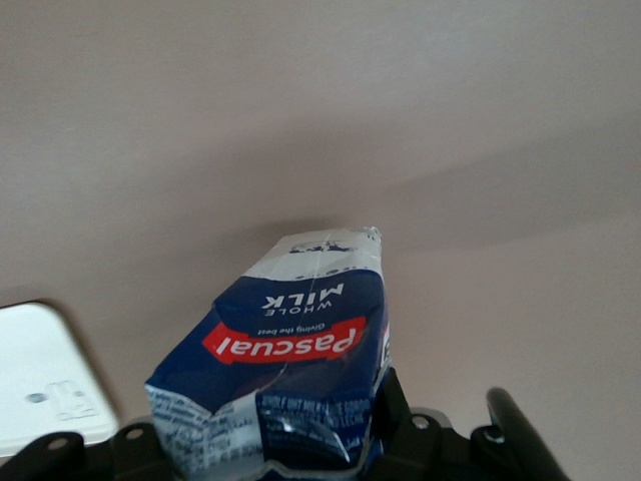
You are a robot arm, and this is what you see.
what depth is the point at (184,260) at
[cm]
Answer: 43.3 cm.
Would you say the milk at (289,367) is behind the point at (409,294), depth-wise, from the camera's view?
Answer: No.
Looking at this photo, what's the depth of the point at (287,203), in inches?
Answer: 15.8 in.
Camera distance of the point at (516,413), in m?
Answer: 0.112 m.
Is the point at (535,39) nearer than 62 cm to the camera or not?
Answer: Yes.
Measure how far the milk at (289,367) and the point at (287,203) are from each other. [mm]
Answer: 301 mm.
